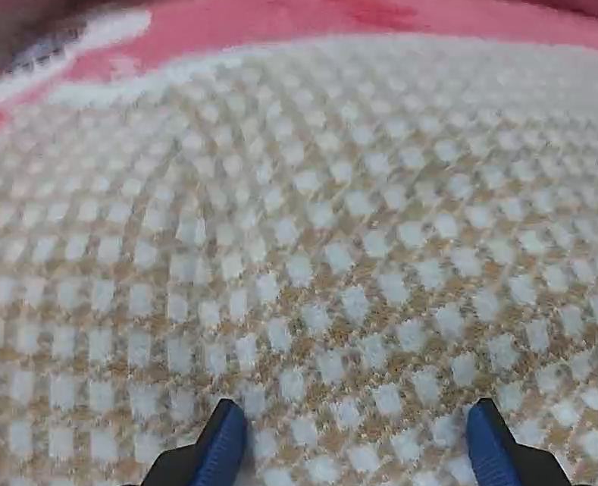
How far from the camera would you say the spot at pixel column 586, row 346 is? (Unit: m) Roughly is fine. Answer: 0.12 m
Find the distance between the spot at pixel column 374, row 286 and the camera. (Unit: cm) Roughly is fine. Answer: 13 cm
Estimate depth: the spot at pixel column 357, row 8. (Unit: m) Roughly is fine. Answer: 0.40 m
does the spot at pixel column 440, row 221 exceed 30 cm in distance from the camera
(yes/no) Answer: No
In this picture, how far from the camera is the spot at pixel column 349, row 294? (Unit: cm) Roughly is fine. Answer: 13 cm
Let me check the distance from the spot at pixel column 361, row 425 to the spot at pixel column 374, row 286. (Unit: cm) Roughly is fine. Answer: 4 cm
